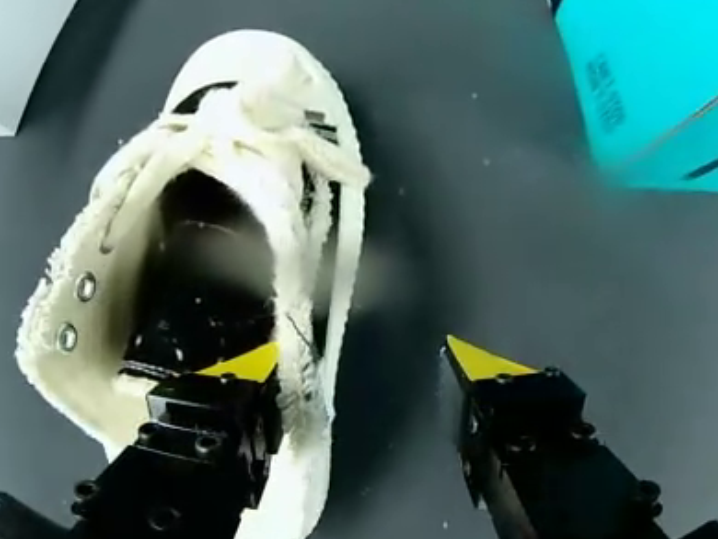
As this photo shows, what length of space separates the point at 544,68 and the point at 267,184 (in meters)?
0.20

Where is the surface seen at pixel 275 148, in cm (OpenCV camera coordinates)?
(-2.7, -3.8, 11.6)

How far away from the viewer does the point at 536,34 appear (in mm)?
202

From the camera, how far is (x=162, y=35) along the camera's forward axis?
0.21 metres

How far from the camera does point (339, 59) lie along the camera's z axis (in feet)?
0.66

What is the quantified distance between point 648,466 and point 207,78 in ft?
1.07

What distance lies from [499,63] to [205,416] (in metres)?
0.23

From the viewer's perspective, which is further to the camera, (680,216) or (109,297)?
(680,216)

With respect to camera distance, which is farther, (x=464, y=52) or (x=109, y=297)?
(x=464, y=52)

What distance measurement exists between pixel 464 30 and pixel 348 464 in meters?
0.26

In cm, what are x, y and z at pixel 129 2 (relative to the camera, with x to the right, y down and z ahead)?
(-18.5, -19.8, 21.1)

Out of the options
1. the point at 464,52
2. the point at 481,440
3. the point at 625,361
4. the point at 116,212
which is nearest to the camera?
the point at 481,440

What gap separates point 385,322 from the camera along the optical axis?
0.19 m

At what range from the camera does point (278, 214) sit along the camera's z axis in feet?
0.33

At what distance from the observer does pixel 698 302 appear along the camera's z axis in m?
0.18

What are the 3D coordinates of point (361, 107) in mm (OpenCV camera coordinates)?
(1, -87, 197)

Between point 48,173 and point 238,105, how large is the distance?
18.9 centimetres

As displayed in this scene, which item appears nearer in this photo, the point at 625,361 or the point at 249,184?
the point at 249,184

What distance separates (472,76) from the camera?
0.652 ft

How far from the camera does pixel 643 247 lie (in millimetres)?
187

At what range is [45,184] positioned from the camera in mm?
195

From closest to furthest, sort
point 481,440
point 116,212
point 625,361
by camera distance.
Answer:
point 481,440 < point 116,212 < point 625,361

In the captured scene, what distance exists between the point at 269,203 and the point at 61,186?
19.6 centimetres
